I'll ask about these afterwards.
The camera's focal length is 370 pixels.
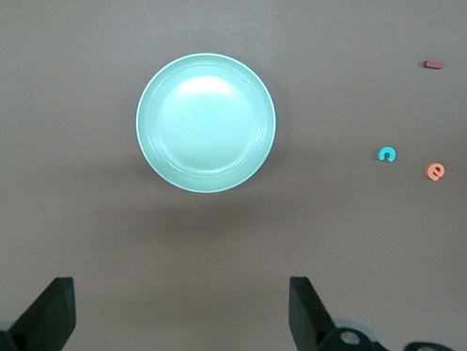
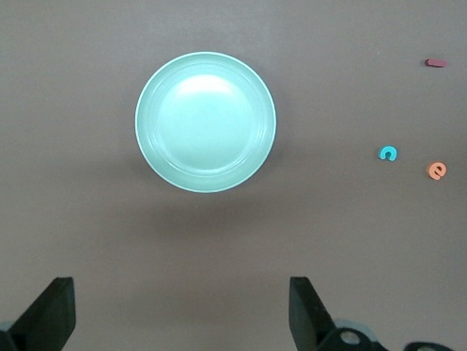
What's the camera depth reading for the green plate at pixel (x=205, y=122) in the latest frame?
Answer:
53.0 cm.
